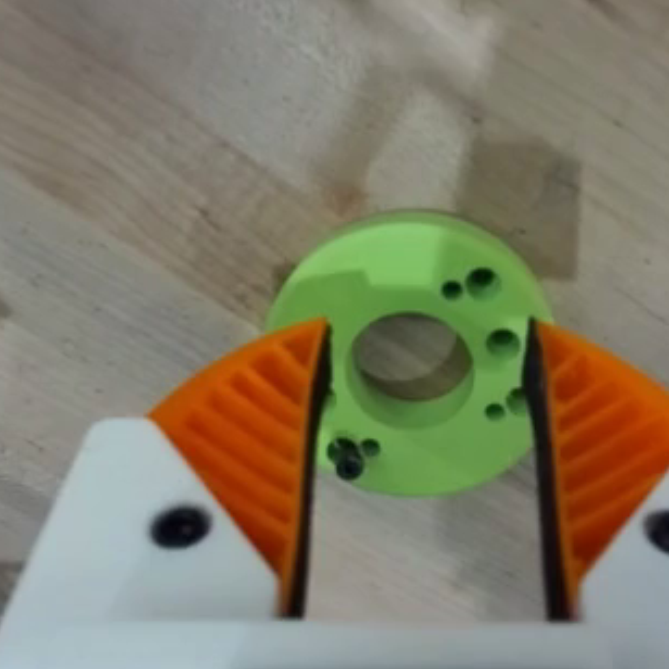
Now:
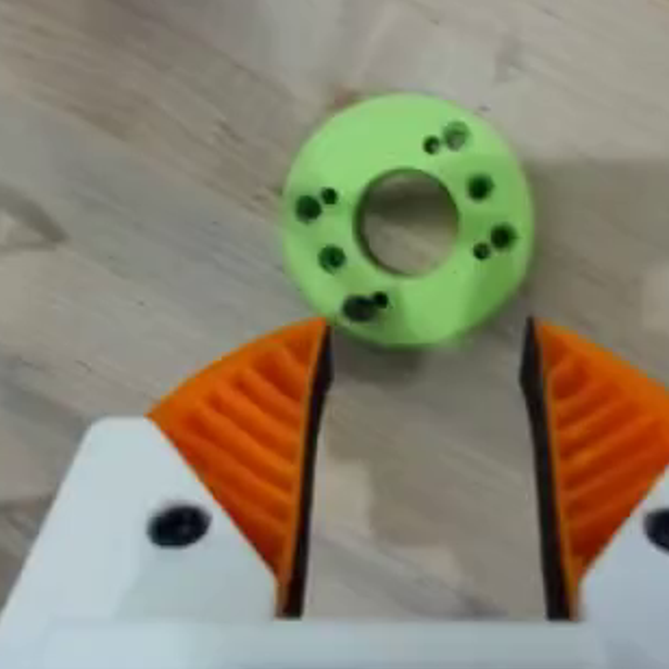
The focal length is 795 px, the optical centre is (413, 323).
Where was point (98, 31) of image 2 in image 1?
[49, 75]
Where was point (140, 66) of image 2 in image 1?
[101, 126]
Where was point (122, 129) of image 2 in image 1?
[78, 199]
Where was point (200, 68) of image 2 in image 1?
[176, 139]
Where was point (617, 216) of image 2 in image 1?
[657, 370]
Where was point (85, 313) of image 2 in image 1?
[35, 396]
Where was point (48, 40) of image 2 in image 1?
out of view
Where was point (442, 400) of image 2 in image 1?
[426, 528]
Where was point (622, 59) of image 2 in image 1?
out of view
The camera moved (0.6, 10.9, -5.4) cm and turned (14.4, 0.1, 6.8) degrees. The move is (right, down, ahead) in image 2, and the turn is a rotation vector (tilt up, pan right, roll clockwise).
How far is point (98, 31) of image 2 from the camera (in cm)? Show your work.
In image 1: (49, 75)
Lens distortion: small
Without the rotation = (49, 75) rotated by (-14.4, -0.1, -6.8) degrees = (47, 324)
Parallax in y = 324 - 31 = 293 px
Pixels from centre = 324 - 323 = 1 px
Depth = (focal length * move down - pixels from centre * move ahead) / parallax = (795 * 10.9 - 1 * (-5.4)) / 293 = (8665.5 - (-5.4)) / 293 = 8670.9 / 293 = 29.6 cm
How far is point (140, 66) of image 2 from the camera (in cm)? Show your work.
In image 1: (101, 126)
Lens distortion: small
Without the rotation = (101, 126) rotated by (-14.4, -0.1, -6.8) degrees = (98, 366)
Parallax in y = 366 - 66 = 300 px
Pixels from centre = 366 - 323 = 43 px
Depth = (focal length * move down - pixels from centre * move ahead) / parallax = (795 * 10.9 - 43 * (-5.4)) / 300 = (8665.5 - (-232.2)) / 300 = 8897.7 / 300 = 29.7 cm
